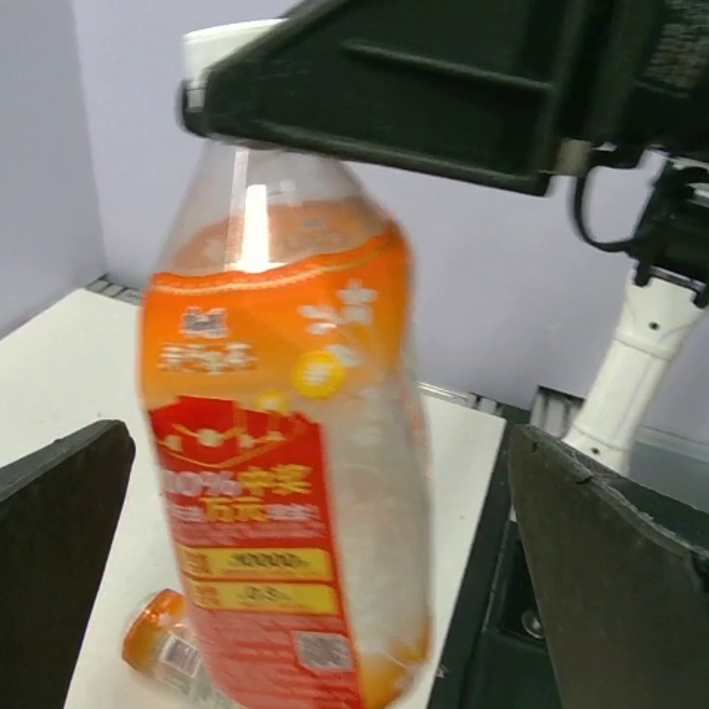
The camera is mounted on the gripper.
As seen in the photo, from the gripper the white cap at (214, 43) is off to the left.
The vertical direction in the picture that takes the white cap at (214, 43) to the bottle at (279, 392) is down.
